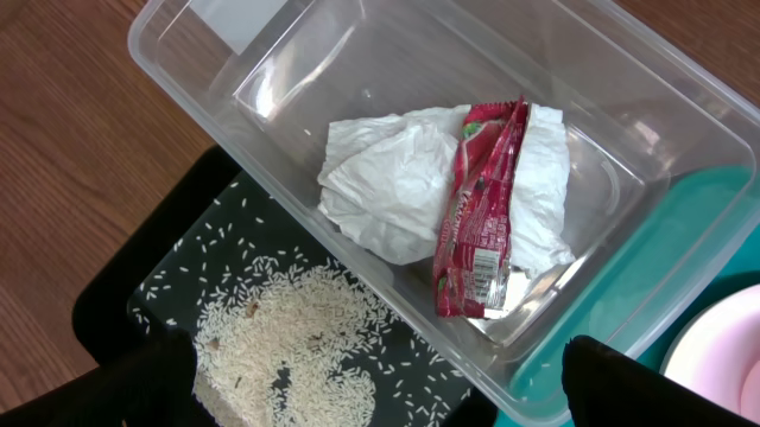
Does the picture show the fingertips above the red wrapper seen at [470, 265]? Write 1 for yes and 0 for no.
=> 0
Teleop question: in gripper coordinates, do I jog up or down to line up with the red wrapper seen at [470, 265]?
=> down
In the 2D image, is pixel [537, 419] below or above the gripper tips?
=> below
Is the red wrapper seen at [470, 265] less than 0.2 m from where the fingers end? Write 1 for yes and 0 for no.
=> 1
